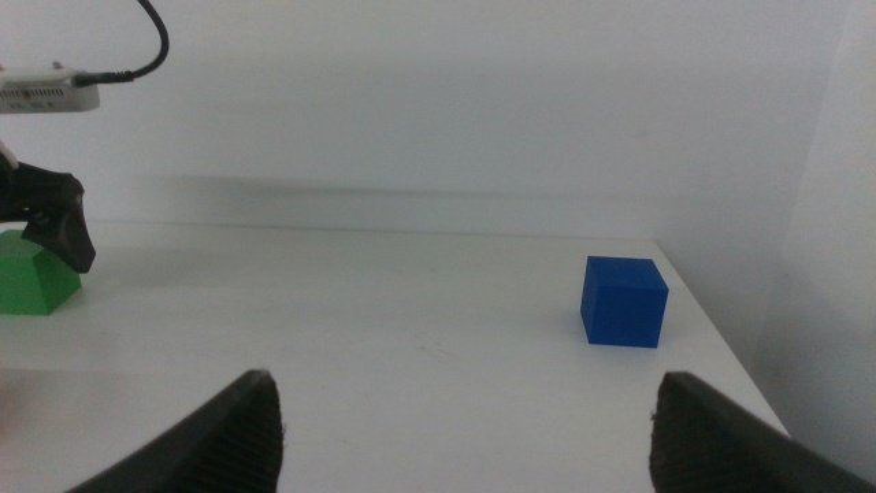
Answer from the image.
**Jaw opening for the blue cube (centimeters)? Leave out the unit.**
6.2

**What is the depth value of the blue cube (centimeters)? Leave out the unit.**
46.5

